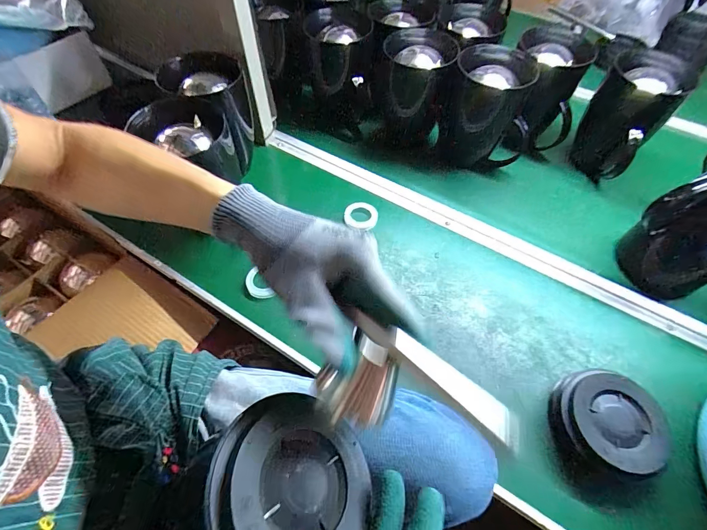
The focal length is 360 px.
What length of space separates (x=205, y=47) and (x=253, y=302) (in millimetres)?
506

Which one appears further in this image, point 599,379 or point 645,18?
point 645,18

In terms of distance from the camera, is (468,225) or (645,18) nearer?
(468,225)

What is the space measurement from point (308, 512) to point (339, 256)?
176mm

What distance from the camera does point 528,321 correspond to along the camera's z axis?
54.4cm

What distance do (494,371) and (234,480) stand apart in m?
0.394

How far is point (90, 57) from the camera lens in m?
0.779

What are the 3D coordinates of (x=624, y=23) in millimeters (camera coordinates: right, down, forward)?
(1087, -968, 1439)

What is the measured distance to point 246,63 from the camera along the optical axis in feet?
2.002

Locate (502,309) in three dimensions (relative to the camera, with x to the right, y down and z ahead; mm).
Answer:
(231, 68, 555)

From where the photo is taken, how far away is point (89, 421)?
1.069 ft

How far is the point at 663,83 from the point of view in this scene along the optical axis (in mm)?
629

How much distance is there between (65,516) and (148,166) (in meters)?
0.264

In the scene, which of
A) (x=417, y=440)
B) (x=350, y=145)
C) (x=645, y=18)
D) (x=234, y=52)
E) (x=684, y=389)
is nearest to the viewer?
(x=417, y=440)

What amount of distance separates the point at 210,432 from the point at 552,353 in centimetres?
46.2

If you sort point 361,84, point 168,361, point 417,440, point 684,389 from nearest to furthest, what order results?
point 417,440, point 168,361, point 684,389, point 361,84

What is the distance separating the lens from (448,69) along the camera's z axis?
0.602 m

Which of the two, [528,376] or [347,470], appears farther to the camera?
[528,376]

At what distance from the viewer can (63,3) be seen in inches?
26.58

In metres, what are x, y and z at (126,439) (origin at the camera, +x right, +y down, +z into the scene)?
(-0.208, 0.159, 0.328)

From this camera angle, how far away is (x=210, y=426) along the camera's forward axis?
0.372 m

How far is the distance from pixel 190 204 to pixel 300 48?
1.941 ft

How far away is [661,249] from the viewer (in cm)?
54.8
